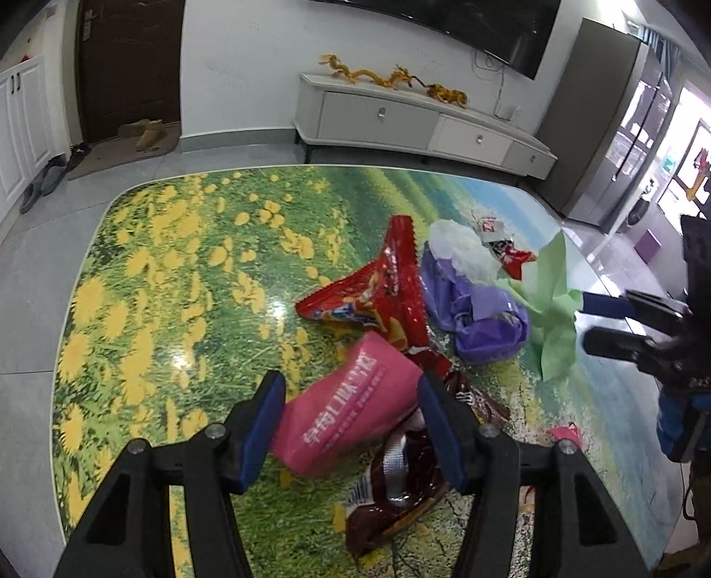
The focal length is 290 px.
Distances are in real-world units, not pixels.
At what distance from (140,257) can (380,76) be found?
1.542 m

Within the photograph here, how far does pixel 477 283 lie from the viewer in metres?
0.173

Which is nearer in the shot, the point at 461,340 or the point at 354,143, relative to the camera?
the point at 461,340

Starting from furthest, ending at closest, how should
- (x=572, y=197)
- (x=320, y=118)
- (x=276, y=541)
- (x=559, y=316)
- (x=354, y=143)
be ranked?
(x=572, y=197) → (x=354, y=143) → (x=320, y=118) → (x=559, y=316) → (x=276, y=541)

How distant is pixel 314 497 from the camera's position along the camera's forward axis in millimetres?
104

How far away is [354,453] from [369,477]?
1.8cm

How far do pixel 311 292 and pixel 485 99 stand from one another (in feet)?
6.489

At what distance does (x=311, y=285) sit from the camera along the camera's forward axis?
0.599 ft

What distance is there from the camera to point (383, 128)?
118.4 cm

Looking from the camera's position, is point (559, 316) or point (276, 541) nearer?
point (276, 541)

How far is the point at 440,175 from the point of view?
1.115 feet

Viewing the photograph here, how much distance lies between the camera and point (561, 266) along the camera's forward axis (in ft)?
0.501

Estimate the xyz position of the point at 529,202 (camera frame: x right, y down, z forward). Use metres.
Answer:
(0.273, -0.138, 0.373)

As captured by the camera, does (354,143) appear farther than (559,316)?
Yes

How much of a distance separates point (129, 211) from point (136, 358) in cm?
15.5

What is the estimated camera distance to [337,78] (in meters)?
1.068

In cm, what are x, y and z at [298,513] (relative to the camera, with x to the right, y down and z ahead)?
(-2.6, 10.1, 9.7)

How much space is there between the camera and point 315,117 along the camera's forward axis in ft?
3.462

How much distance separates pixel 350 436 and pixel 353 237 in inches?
6.09

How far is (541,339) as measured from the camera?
0.197m

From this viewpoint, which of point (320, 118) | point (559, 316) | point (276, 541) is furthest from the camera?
point (320, 118)

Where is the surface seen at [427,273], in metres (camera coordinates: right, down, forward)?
(0.046, -0.010, 0.179)

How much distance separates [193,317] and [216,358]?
0.032m
